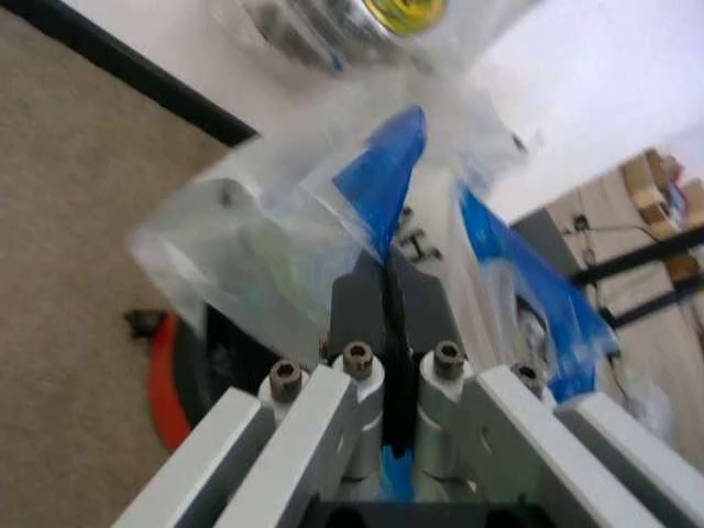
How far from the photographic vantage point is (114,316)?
440 millimetres

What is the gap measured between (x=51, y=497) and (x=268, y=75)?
0.43 metres

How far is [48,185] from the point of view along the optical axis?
0.43 meters

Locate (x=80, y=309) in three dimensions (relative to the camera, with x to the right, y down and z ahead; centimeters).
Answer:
(-31.9, 3.9, 41.9)

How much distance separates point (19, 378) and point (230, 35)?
1.214 feet

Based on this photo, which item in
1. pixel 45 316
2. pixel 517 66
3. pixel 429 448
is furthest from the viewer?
pixel 517 66

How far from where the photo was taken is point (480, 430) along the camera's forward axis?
0.08 m

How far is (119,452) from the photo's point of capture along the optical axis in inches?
16.05

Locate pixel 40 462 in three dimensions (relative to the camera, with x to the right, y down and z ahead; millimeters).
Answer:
(-319, 151, 364)

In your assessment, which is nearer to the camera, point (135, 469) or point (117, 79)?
point (135, 469)

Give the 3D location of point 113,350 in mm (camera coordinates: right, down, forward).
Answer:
(-287, 76, 430)

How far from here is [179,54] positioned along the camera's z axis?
0.49 metres

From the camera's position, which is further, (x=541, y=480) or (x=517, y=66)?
(x=517, y=66)

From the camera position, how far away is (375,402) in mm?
88

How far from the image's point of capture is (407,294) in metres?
0.11

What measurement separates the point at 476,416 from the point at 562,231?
194.2cm

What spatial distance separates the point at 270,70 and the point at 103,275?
0.935 ft

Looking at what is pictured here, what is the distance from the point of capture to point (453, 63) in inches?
18.72

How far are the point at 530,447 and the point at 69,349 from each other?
1.609ft

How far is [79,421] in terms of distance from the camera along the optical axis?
392 millimetres

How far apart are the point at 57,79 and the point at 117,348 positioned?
27.6 centimetres

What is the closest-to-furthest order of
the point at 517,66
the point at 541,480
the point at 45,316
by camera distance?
1. the point at 541,480
2. the point at 45,316
3. the point at 517,66

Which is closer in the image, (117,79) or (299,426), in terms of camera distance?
(299,426)
